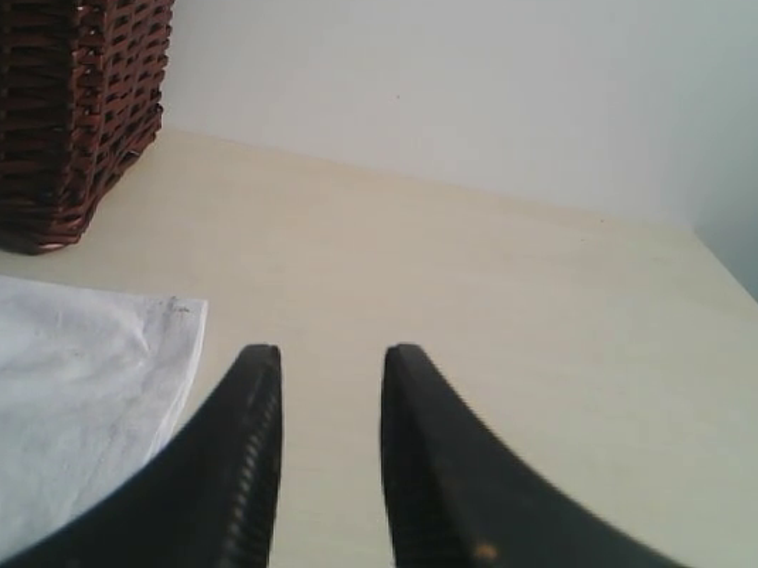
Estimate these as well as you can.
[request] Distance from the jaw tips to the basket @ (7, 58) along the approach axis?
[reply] 30.4 cm
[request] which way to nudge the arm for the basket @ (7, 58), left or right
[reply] left
